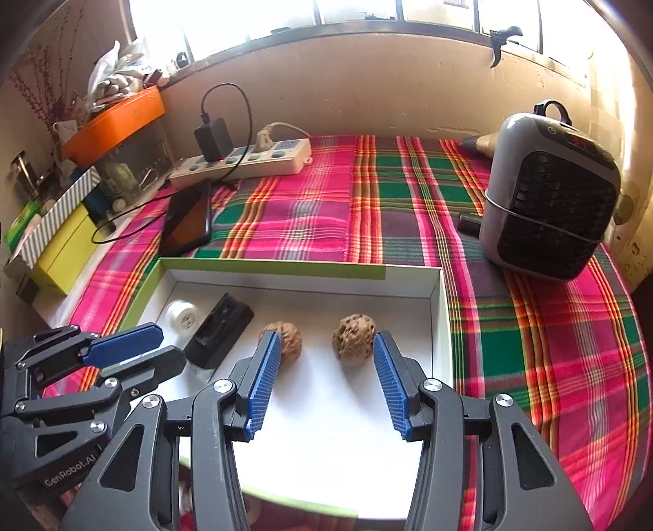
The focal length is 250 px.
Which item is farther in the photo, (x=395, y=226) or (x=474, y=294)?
(x=395, y=226)

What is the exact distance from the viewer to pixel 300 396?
0.147 meters

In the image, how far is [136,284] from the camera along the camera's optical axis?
9.43 inches

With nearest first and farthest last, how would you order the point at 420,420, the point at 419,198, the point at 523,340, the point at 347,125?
1. the point at 420,420
2. the point at 523,340
3. the point at 419,198
4. the point at 347,125

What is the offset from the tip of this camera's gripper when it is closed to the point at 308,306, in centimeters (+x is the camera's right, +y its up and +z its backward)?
(-1.3, 1.2, -5.9)

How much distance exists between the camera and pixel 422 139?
36.3 centimetres

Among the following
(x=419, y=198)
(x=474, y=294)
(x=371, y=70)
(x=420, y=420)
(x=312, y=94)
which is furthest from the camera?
(x=312, y=94)

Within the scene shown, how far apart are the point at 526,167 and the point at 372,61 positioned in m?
0.354

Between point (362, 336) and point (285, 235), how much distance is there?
14.3 centimetres

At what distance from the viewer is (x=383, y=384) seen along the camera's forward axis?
98 millimetres

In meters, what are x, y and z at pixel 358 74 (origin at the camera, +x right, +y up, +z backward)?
(0.060, 0.346, -0.330)

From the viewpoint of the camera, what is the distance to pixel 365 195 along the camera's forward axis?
27.4 centimetres

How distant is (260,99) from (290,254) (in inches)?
14.59

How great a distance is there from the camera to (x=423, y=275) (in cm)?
15.6

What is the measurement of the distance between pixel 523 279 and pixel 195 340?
0.889ft

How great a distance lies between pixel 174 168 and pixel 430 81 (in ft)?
1.827

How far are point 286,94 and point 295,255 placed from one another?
35.7 cm

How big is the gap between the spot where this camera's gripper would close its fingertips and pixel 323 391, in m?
0.042

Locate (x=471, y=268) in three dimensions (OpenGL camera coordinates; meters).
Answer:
(0.126, 0.005, -0.189)

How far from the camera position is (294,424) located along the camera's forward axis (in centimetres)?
13.6

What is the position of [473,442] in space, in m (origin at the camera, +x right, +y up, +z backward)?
(0.091, -0.103, -0.108)

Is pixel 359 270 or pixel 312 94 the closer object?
pixel 359 270

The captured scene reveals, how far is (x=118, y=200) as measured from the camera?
1.288 ft

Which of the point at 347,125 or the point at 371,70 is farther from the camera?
the point at 347,125

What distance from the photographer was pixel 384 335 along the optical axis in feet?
0.365

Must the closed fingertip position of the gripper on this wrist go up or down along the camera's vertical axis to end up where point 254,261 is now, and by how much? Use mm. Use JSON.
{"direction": "up", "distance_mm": 46}

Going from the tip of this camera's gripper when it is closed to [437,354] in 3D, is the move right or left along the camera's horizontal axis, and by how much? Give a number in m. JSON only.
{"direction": "right", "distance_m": 0.069}
